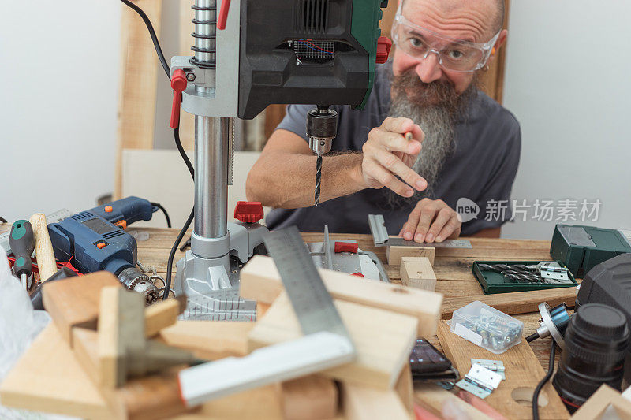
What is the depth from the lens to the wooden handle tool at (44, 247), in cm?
106.4
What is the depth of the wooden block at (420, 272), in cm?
115.3
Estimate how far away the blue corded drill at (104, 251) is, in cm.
108.2
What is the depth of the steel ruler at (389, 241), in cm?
134.4
